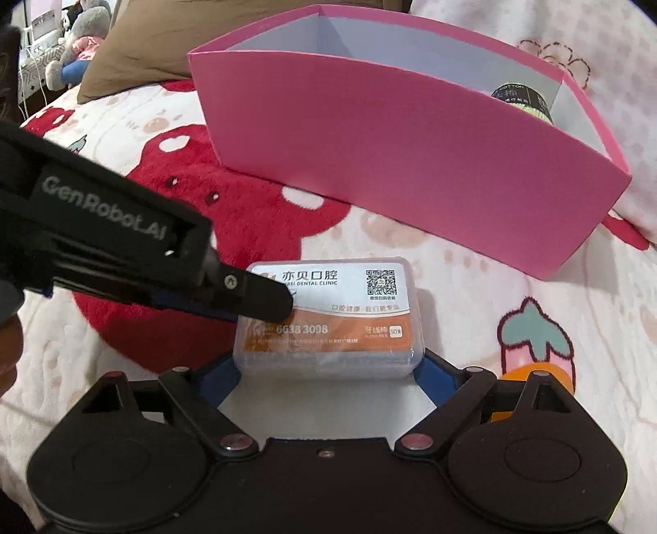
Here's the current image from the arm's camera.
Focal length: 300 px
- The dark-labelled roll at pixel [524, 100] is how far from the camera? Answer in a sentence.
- It's roughly 0.187 metres from the lens.
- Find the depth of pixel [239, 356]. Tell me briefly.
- About 0.120 metres.
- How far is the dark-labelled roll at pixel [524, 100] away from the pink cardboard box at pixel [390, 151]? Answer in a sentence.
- It comes to 0.158 metres.
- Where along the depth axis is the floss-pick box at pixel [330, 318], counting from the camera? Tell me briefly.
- 0.124 metres from the camera.
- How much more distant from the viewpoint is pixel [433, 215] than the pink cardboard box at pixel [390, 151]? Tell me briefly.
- Around 0.025 metres, I think.
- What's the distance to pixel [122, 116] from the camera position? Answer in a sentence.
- I'd estimate 0.332 metres.
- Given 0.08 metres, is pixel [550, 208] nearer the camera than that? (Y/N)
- N
